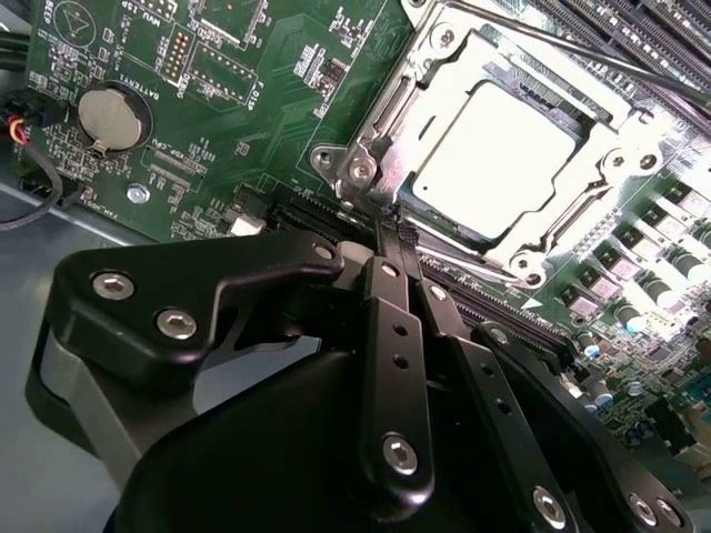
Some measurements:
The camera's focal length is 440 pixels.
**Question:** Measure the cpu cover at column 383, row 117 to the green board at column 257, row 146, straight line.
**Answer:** 4.4 cm

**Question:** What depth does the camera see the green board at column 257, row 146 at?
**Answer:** 14.9 cm

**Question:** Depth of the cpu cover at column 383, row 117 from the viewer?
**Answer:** 13.7 cm

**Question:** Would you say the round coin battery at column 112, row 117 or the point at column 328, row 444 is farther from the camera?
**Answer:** The round coin battery at column 112, row 117

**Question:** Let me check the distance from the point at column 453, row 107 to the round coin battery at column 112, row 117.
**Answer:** 10.8 cm

